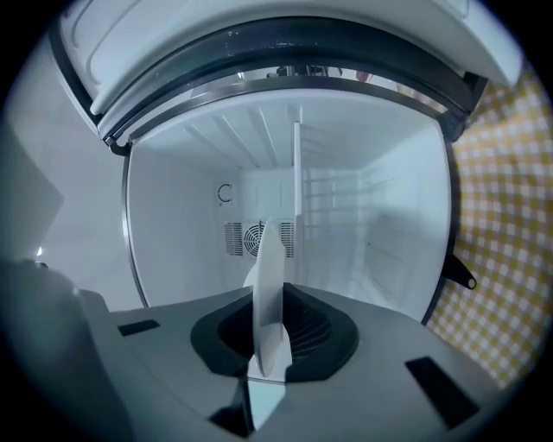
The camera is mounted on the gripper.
By my estimate, the surface at (346, 278) is 301 millimetres from the camera.
Between the surface at (231, 131) and the surface at (278, 200), the distance is 186 millimetres.
The range offset of the surface at (216, 262) beyond the surface at (271, 319) is 250 millimetres.
